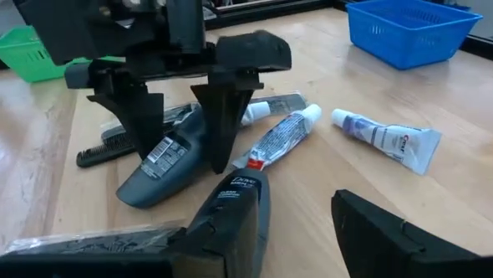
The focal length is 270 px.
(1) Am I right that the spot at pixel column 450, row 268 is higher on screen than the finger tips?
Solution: No.
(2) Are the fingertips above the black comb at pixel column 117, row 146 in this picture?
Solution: No.
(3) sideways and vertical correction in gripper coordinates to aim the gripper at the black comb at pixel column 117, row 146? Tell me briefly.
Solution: It's 0.157m left and 0.032m down.
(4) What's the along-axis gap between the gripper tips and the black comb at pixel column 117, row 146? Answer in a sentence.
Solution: Along the tool axis, the black comb at pixel column 117, row 146 sits beyond the tool tip by 0.155m.
